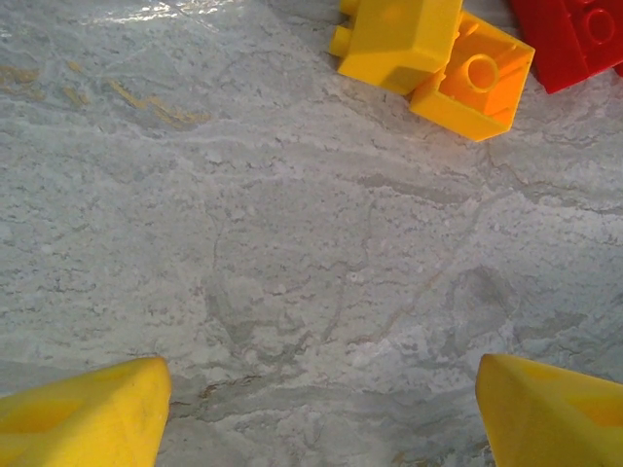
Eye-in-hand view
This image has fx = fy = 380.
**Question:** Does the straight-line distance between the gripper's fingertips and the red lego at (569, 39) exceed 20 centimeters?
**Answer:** no

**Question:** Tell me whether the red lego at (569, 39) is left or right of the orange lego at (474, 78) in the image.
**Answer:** right

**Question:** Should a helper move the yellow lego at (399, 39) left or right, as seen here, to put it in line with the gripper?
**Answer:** left

